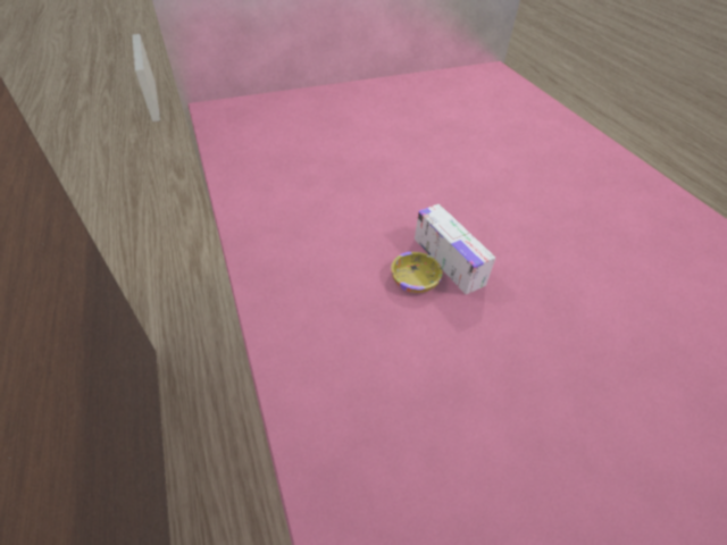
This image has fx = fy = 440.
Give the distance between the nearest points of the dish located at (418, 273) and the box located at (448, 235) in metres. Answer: 0.007 m
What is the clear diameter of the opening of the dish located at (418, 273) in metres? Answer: 0.052 m
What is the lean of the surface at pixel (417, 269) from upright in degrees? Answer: 90 deg
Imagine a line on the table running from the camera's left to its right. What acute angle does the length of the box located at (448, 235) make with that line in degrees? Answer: 61 deg
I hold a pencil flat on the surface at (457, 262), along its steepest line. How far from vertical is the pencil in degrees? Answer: 0 deg
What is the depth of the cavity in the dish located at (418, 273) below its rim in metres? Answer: 0.011 m
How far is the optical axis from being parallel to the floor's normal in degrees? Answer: 43 deg
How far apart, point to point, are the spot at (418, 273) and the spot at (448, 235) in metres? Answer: 0.056 m
